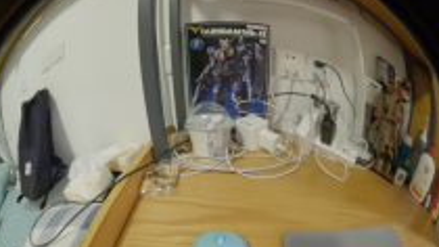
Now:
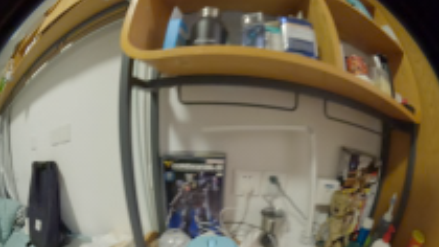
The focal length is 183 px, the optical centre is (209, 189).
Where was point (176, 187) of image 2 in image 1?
[207, 55]
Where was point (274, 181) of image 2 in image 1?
[320, 66]
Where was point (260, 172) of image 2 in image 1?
[304, 54]
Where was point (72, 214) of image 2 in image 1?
[66, 142]
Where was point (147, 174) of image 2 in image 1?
[161, 57]
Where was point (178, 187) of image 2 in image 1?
[210, 55]
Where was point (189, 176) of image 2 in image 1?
[224, 42]
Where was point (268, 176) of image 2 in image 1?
[313, 61]
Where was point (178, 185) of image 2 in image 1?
[210, 53]
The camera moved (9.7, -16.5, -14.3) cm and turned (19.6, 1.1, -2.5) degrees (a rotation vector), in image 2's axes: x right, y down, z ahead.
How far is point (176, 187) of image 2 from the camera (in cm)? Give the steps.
Match in image 1: (207, 55)
Lens distortion: too large to triangulate
Depth ≈ 55.8 cm
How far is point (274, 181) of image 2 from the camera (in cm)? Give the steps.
Match in image 1: (320, 66)
Lens distortion: too large to triangulate
Depth ≈ 58.1 cm
